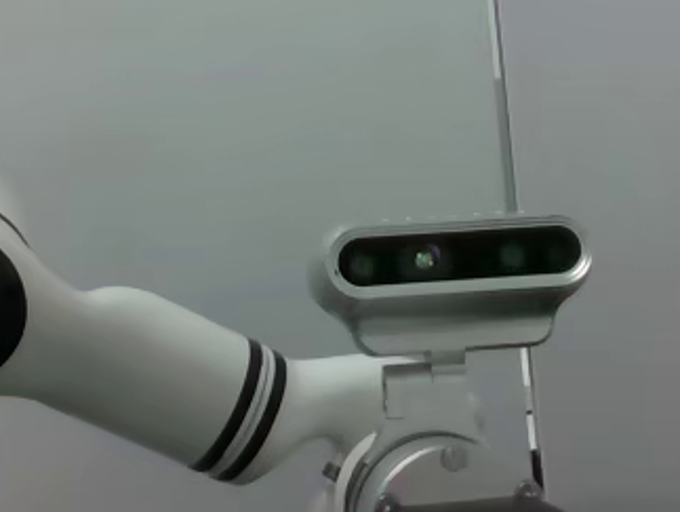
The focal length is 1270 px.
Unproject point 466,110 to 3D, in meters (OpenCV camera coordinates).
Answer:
(0.073, -0.084, 0.730)

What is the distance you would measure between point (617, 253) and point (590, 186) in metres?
0.04

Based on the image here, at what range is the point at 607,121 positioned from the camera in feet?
2.39

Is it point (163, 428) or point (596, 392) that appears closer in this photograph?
point (163, 428)

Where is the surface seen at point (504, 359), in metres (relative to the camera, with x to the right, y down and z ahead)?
(0.095, 0.059, 0.741)

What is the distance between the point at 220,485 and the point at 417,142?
0.23m

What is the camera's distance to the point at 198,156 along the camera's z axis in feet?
2.42

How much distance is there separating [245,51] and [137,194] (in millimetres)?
104

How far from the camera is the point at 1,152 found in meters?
0.74

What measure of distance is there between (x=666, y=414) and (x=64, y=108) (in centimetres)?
38.9

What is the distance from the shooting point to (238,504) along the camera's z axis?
76.5 cm

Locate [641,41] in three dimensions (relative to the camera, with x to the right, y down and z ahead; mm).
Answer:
(173, -123, 724)

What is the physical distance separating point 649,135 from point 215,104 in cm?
25.1

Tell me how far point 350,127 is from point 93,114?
0.15m

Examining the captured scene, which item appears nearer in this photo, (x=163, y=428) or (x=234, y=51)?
(x=163, y=428)

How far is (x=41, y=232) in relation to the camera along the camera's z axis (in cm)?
74.5

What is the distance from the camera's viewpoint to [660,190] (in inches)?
28.74

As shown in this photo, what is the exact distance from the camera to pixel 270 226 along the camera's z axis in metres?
0.74

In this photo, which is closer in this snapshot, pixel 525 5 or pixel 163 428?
pixel 163 428

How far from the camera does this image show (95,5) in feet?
2.41

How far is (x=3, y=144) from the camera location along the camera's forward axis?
741 millimetres
